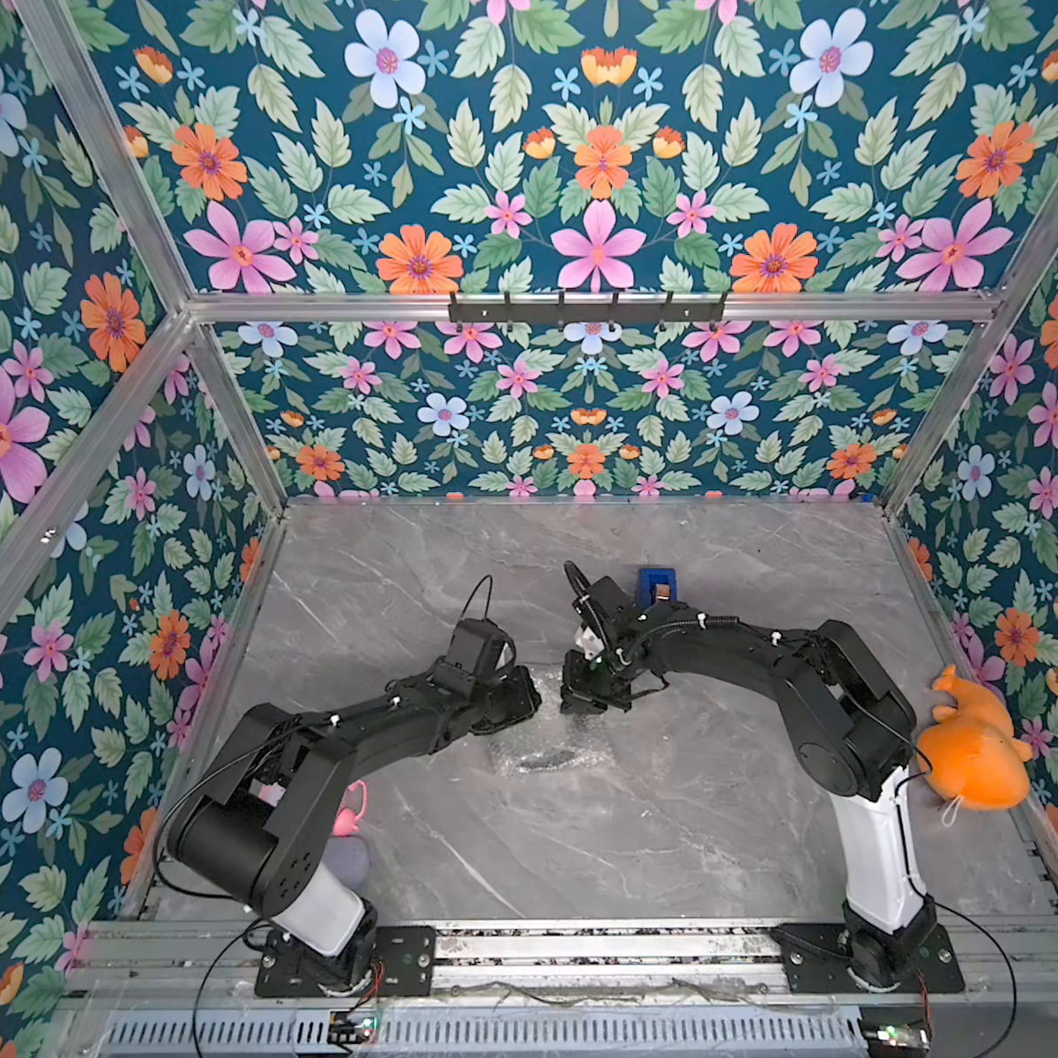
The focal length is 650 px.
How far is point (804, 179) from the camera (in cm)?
82.8
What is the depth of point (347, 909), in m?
0.627
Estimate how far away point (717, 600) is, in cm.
108.6
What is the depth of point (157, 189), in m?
0.836
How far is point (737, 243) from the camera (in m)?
0.894
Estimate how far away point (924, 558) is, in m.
1.187
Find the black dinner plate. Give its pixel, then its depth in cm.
(555, 758), 88.6 cm
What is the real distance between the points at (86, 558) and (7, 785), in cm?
26.2
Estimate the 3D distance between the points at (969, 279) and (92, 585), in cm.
125.8
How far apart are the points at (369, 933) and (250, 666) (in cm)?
49.8
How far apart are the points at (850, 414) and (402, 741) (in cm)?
94.0
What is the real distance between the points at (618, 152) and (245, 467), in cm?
81.1
